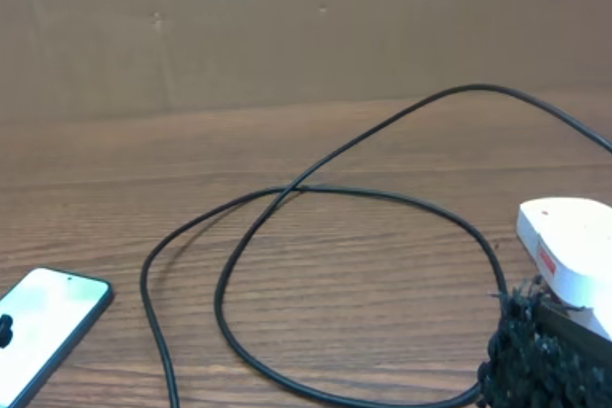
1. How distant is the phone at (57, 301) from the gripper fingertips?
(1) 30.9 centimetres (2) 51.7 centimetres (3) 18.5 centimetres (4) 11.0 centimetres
1
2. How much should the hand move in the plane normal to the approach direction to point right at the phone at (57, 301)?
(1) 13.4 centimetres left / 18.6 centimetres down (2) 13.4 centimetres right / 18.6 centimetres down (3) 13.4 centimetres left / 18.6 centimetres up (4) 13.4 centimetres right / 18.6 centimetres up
1
